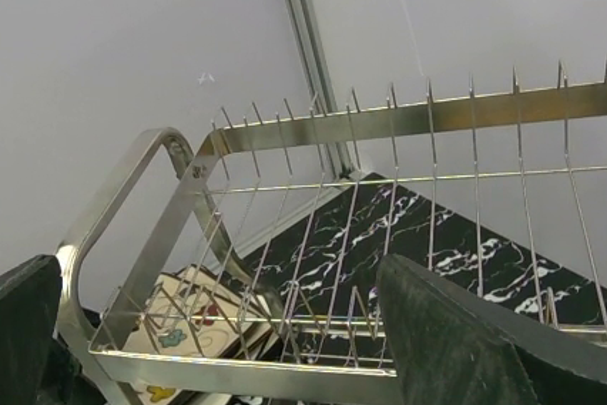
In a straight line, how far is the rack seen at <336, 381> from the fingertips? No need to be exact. roughly 0.16 m
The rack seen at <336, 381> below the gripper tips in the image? yes
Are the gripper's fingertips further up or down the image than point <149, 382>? up
